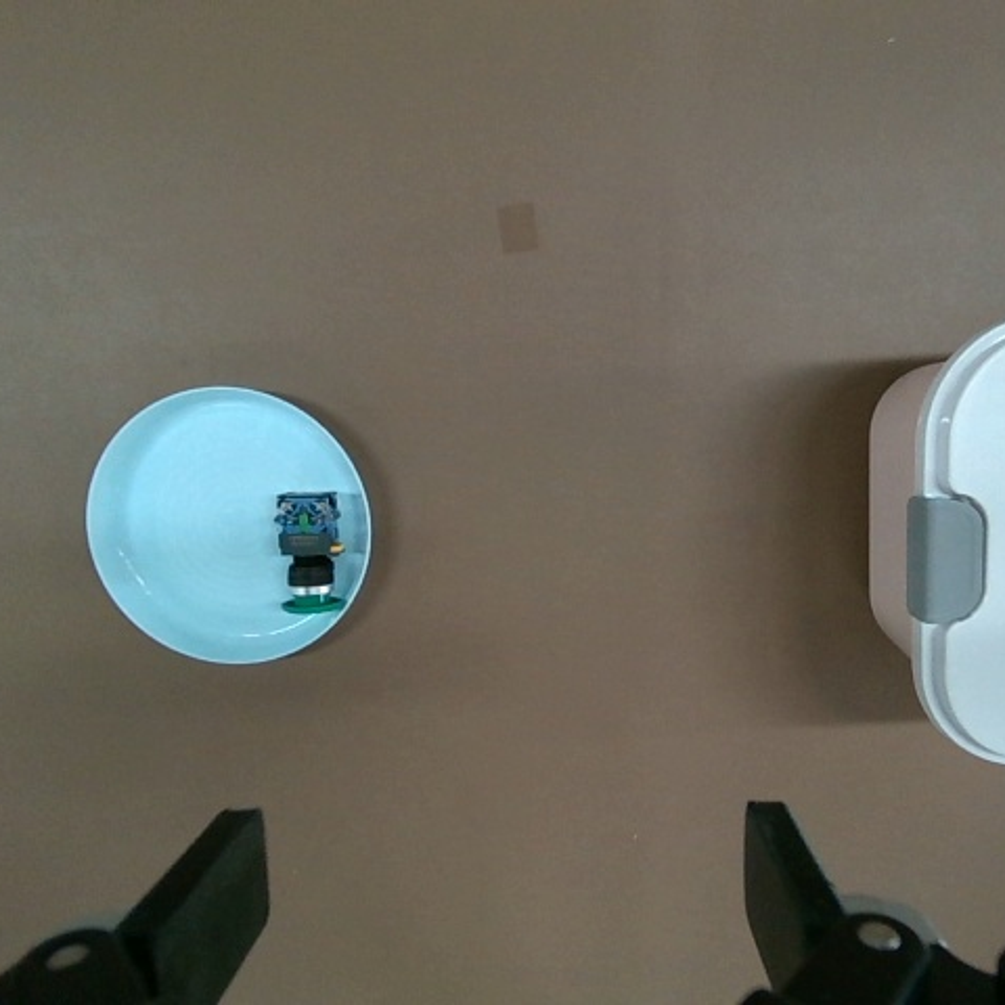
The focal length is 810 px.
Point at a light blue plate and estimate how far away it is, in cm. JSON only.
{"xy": [189, 480], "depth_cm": 53.7}
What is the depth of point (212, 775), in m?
0.571
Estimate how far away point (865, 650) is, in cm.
57.2
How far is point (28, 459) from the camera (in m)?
0.533
